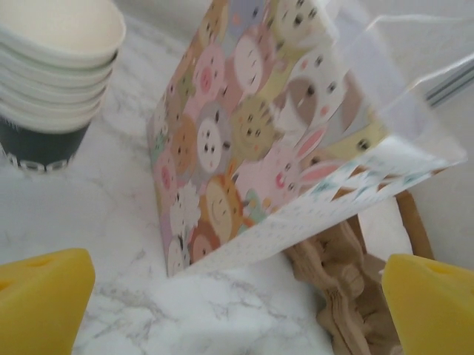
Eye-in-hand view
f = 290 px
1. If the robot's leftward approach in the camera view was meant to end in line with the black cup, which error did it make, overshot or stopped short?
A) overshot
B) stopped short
B) stopped short
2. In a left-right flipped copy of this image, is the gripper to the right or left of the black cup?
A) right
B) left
B) left
